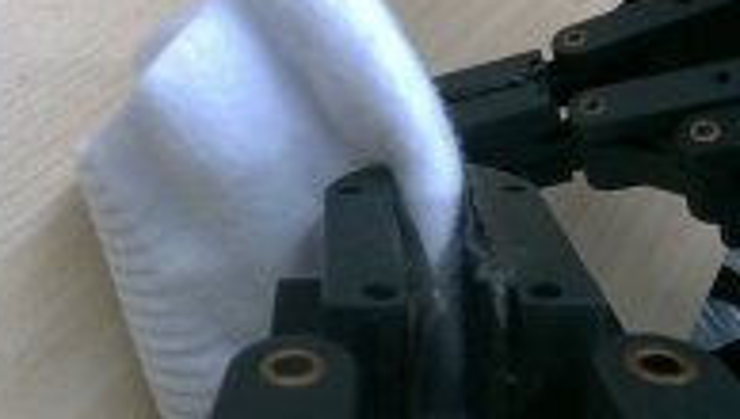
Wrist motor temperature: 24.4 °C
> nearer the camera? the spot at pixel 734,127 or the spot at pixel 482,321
The spot at pixel 482,321 is closer.
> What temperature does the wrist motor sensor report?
24.4 °C
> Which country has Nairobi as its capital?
Kenya
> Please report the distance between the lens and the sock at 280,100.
Approximately 11.1 centimeters.
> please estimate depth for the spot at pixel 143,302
Approximately 13.0 centimeters.
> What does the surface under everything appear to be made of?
Light-coloured wood
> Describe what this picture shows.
A black gripper pinches a piece of white knitted fabric above a light wooden surface, with another black jointed mechanism behind it on the right.
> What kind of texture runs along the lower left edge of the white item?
Ribbed
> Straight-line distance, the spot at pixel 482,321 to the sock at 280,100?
roughly 4.3 centimeters
